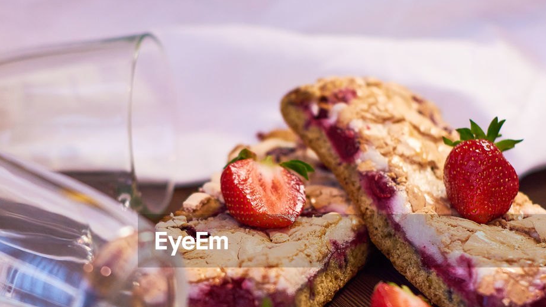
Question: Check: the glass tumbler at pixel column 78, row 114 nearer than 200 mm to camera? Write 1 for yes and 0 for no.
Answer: 0

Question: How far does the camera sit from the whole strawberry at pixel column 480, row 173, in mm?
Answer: About 368 mm.

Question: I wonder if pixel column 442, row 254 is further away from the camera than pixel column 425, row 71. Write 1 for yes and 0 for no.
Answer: 0

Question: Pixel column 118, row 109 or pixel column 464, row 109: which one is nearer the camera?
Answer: Pixel column 118, row 109.

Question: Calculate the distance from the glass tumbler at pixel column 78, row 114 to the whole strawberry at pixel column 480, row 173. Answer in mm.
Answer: About 174 mm.

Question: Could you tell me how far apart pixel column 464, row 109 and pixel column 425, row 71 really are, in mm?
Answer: About 28 mm.

